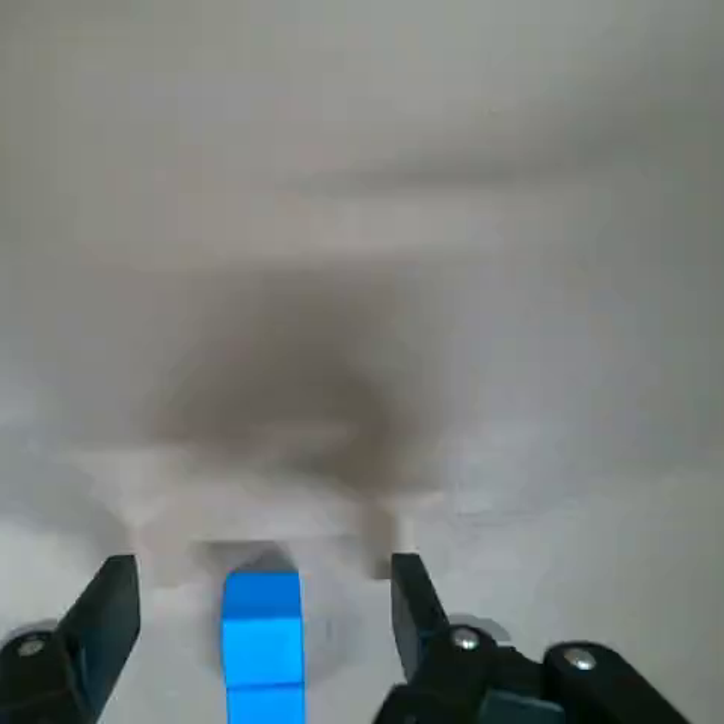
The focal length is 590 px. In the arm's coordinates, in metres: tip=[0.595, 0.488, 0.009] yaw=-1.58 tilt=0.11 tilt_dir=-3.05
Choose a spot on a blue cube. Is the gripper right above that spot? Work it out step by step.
Blue cube: at (261, 631)
Spot straight below the gripper: (268, 569)
Error right in the image ≈ -0.001 m
Error up in the image ≈ -0.006 m
Image right, in the arm's axes = (cos(yaw), sin(yaw)) = (cos(-1.58), sin(-1.58)) = (-0.009, -1.000)
Image up, in the arm's axes = (-sin(yaw), cos(yaw)) = (1.000, -0.009)
Move = error right × image right + error up × image up = -0.001 × (-0.009, -1.000) + (-0.006) × (1.000, -0.009) = (-0.006, 0.001) m
New position = tip + move = (0.595, 0.488) + (-0.006, 0.001) = (0.589, 0.489) m
Length of the move = √((-0.006)² + 0.001²) = 0.006 m
Lined up (within 0.02 m)? 0.006 < 0.02, so yes
